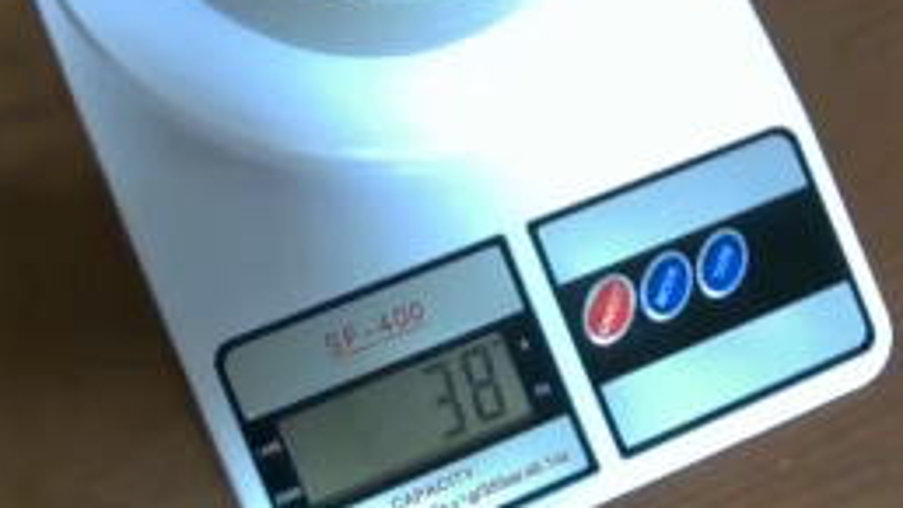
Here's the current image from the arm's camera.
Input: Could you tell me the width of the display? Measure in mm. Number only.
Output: 21
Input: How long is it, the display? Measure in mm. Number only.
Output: 51
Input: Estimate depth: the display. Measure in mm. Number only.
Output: 242
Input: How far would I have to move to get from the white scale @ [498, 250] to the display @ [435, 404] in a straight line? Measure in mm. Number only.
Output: 36
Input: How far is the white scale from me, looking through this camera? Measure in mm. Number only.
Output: 246
